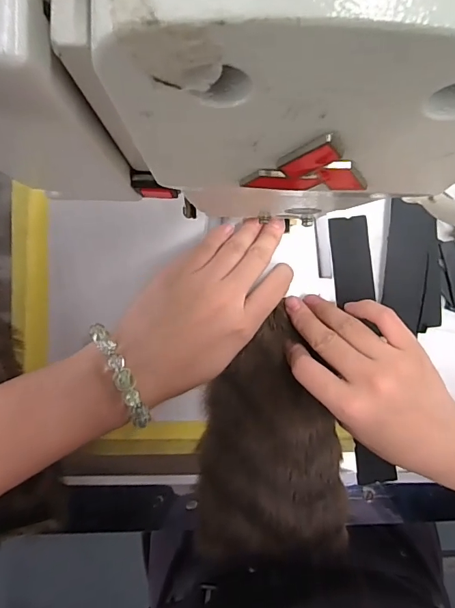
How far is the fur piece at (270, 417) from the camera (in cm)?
30.9
